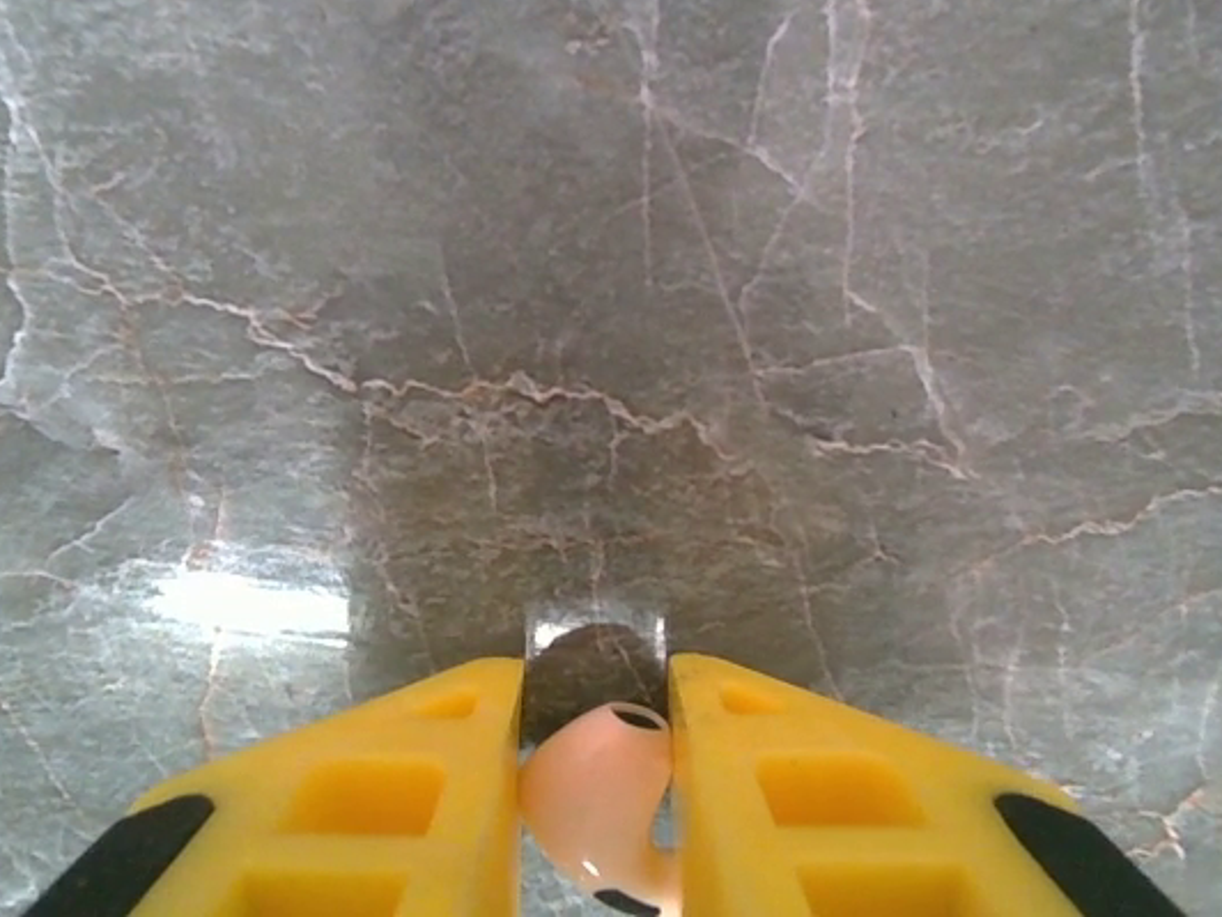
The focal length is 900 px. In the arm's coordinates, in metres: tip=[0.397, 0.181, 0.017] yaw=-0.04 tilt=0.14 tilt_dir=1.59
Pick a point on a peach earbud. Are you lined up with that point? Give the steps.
Peach earbud: pixel (593, 784)
Where the gripper would land: (603, 695)
Gap right in the image ≈ -0.001 m
Gap up in the image ≈ 0.000 m
Image right, in the arm's axes = (cos(yaw), sin(yaw)) = (cos(-0.04), sin(-0.04)) = (0.999, -0.040)
Image up, in the arm's axes = (-sin(yaw), cos(yaw)) = (0.040, 0.999)
Move = gap right × image right + gap up × image up = -0.001 × (0.999, -0.040) + 0.000 × (0.040, 0.999) = (-0.001, 0.000) m
Goal = tip + move = (0.397, 0.181) + (-0.001, 0.000) = (0.396, 0.181) m
Distance to move = √((-0.001)² + 0.000²) = 0.001 m
Lined up (within 0.02 m)? 0.001 < 0.02, so yes
